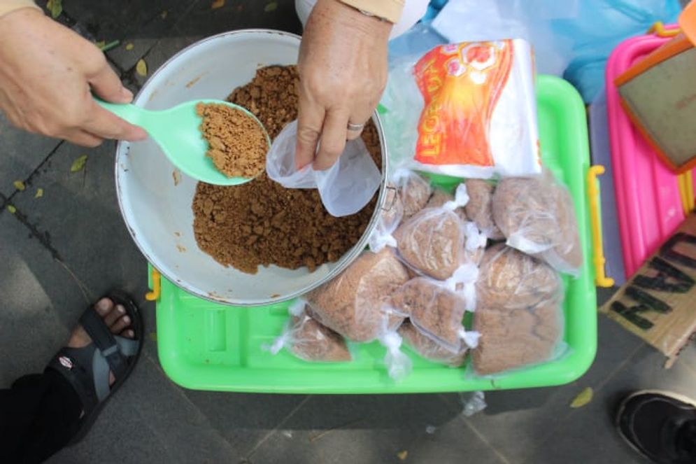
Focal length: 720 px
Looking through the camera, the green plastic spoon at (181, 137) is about 31.2 in away.
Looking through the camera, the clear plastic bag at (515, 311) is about 33.6 in away.
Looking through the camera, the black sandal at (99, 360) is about 45.0 in away.
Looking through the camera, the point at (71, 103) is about 25.6 in away.
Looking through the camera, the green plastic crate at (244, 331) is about 37.0 in away.
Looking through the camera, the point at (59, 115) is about 25.7 in away.
